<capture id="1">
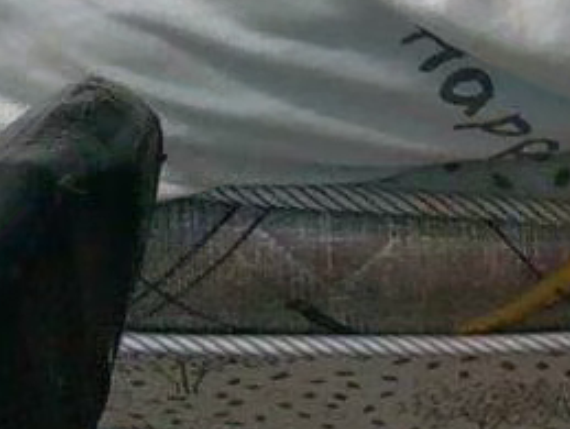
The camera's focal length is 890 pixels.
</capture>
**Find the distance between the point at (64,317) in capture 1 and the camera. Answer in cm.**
7.8

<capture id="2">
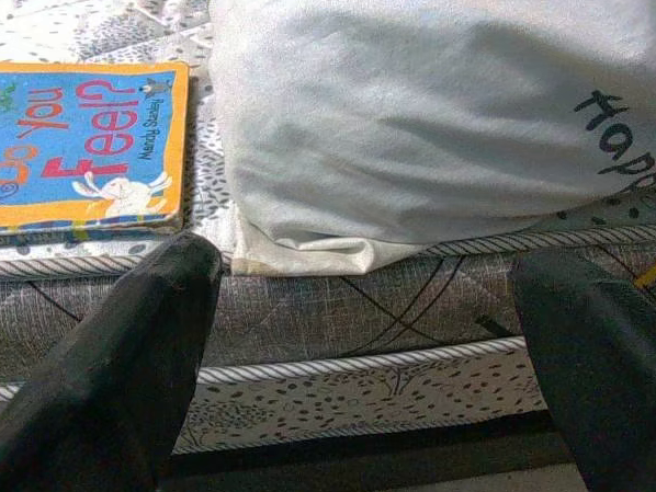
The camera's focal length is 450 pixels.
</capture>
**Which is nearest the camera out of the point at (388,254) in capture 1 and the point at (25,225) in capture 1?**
point at (25,225) in capture 1

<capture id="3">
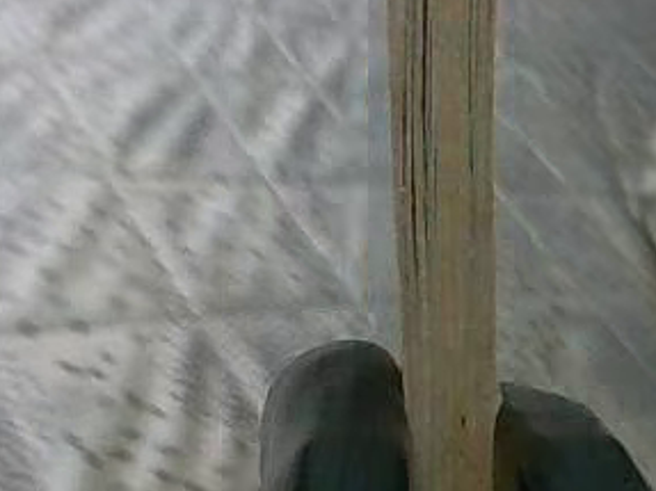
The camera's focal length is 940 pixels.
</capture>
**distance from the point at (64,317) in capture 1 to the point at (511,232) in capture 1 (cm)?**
26.5

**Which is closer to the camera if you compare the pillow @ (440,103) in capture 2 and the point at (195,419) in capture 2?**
pillow @ (440,103) in capture 2

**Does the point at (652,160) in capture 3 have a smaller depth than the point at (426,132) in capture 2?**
No

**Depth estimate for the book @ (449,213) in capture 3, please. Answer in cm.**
7.7

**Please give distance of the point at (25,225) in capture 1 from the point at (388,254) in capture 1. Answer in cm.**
26.3

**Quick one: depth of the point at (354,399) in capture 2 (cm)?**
30.7

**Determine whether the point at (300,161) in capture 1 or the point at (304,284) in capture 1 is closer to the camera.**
point at (300,161) in capture 1

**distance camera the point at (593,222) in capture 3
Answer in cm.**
69.7

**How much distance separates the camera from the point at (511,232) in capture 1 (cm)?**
32.3

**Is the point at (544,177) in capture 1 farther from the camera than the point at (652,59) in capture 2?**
Yes

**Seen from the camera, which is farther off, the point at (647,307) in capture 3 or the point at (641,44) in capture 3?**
point at (641,44) in capture 3

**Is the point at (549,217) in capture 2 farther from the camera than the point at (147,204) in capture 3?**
No

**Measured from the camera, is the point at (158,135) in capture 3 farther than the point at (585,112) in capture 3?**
No

